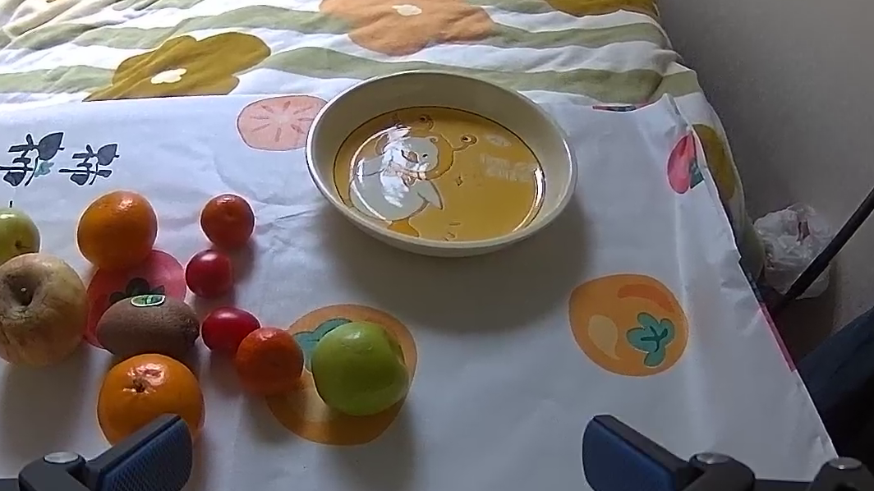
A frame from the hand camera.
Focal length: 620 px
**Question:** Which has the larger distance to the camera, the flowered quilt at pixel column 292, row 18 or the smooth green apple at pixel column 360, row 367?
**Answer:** The flowered quilt.

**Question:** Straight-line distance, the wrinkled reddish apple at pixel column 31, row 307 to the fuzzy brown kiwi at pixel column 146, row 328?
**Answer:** Approx. 74 millimeters.

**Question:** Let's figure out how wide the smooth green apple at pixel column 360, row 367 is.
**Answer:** Approx. 51 millimeters.

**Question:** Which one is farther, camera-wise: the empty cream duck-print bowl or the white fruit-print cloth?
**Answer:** The empty cream duck-print bowl.

